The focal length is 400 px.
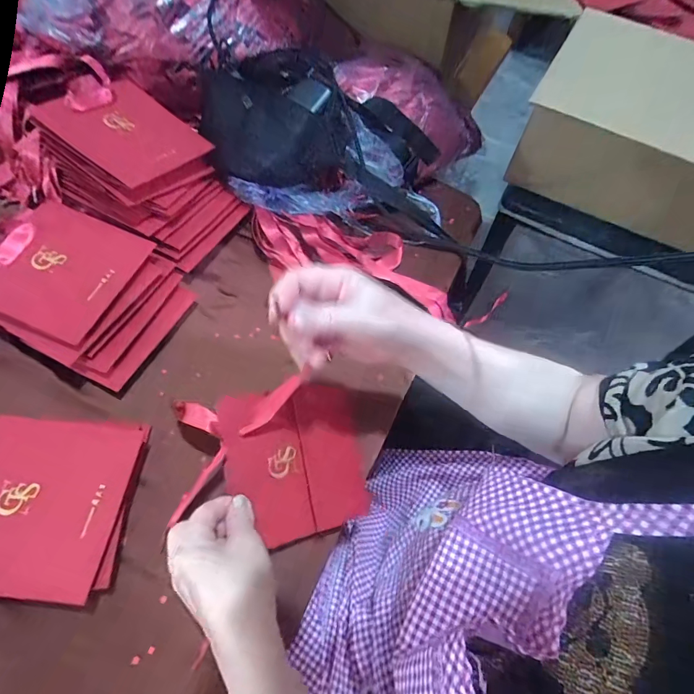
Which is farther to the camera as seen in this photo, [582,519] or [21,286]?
[21,286]

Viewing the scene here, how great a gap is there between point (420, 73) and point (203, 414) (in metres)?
0.57

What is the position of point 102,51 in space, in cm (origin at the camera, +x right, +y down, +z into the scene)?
(-33.2, -40.2, 53.8)

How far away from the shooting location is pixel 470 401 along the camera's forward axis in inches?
14.69

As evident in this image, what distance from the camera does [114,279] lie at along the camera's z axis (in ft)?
1.42

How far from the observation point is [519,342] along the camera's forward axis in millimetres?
1069

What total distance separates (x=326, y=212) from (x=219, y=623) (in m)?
0.46

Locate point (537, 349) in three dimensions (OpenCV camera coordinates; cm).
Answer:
(51.6, 0.6, 106.9)

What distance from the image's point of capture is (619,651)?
7.39 inches

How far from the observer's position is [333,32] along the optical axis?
707 mm

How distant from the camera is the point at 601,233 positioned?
659 mm

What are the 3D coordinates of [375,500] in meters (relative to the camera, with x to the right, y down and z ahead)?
(0.033, 0.181, 0.466)

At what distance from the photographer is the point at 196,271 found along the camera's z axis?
51.2cm

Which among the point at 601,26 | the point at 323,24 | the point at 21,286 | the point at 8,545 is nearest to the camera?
the point at 8,545

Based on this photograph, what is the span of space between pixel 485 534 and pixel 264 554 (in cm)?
16.2

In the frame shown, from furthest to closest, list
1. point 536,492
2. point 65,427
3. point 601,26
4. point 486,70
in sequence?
point 486,70, point 601,26, point 65,427, point 536,492

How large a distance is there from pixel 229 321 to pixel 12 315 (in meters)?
0.21

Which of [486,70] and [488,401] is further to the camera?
[486,70]

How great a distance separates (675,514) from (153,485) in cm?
40.6

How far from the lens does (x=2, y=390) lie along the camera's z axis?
43.2 centimetres

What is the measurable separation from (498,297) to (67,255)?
879 millimetres

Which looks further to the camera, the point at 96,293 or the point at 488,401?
the point at 96,293

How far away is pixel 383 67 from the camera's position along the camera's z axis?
1.760 feet
